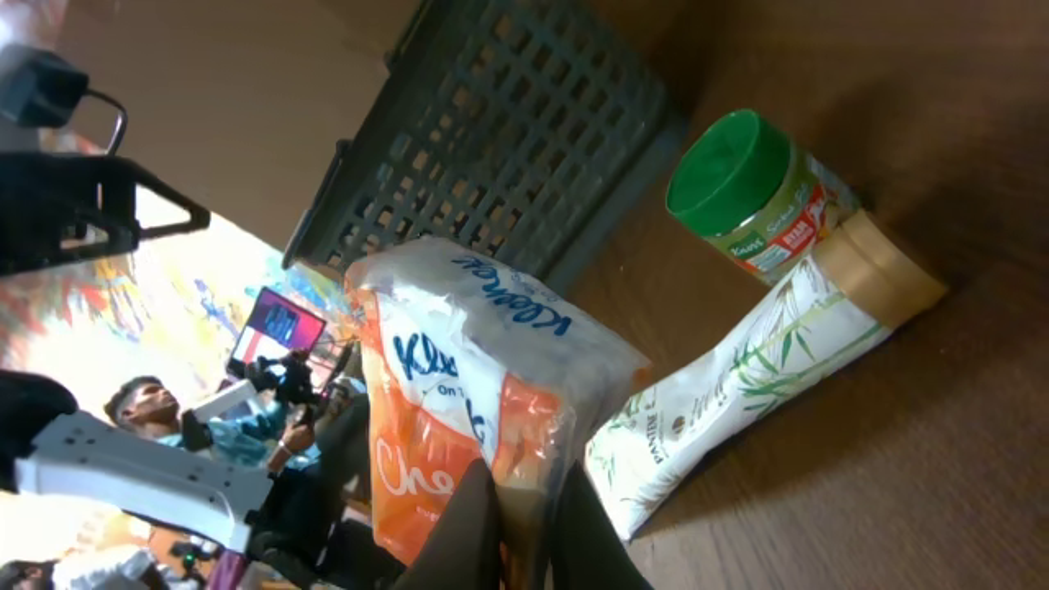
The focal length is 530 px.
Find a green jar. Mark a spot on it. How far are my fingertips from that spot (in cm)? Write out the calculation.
Where the fingertips would meet: pixel (518, 489), depth ≈ 9.5 cm
Green jar: pixel (756, 195), depth ≈ 26.1 cm
Forward = object depth - fingertip depth = 26.1 - 9.5 = 16.6 cm
Right of the fingertips ≈ 11.7 cm
Down from the fingertips ≈ -8.3 cm
Straight-line distance = √(forward² + right² + down²) = √(16.6² + 11.7² + (-8.3)²) = 21.9 cm
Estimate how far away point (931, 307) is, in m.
0.227
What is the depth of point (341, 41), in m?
0.817
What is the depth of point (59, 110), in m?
0.341
